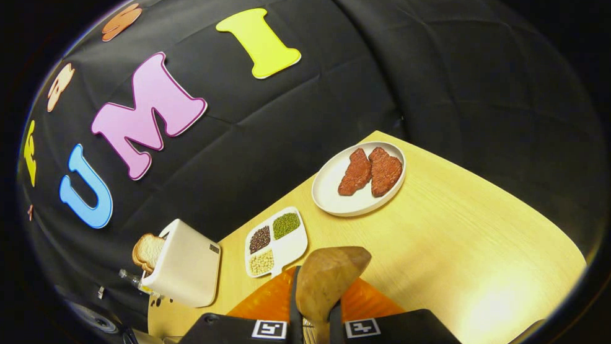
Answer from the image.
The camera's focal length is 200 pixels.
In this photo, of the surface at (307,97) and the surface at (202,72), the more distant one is the surface at (307,97).
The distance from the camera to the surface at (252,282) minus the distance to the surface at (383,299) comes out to 25 centimeters.
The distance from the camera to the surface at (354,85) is 63 centimeters.
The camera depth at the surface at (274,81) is 54 centimeters.
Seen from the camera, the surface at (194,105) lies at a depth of 48 centimeters.
